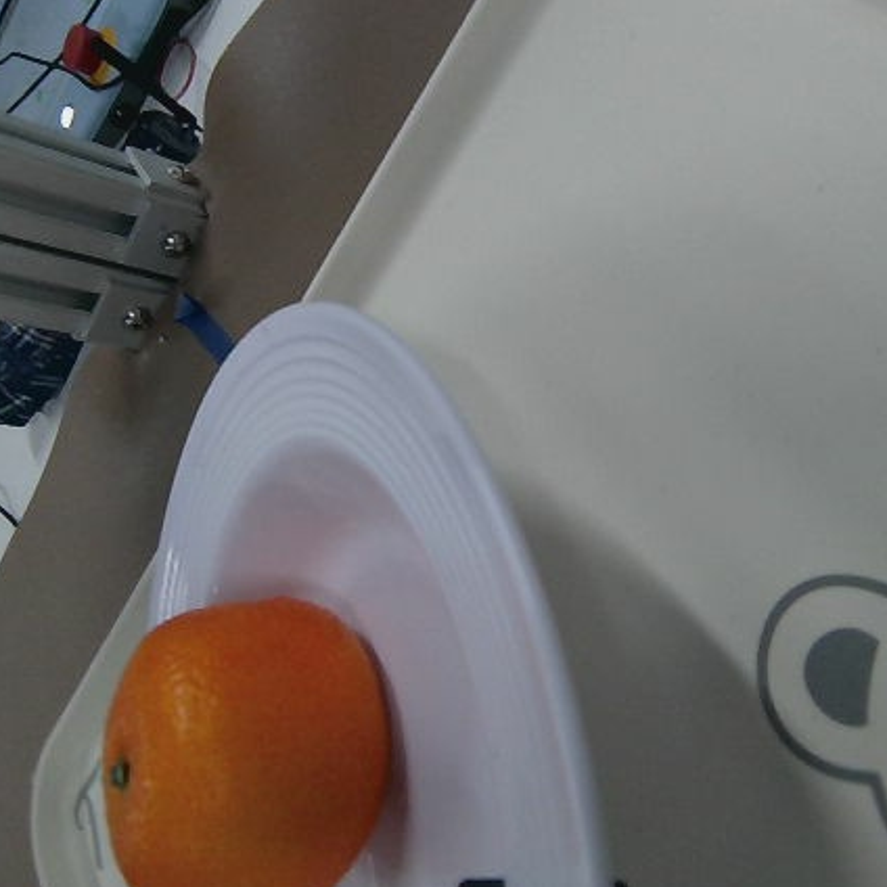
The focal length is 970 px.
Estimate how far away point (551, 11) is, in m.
0.24
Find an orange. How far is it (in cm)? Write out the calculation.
Location: (249, 752)
Edges: (102, 774), (393, 744)
Size in the image = √((393 - 102)² + (774 - 744)²) = 293 px
Physical size ≈ 6.0 cm
Distance from the camera = focal length × physical size / size in the image = 970 × 6.0 / 293 = 19.9 cm
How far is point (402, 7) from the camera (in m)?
0.29
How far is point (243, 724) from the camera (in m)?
0.19
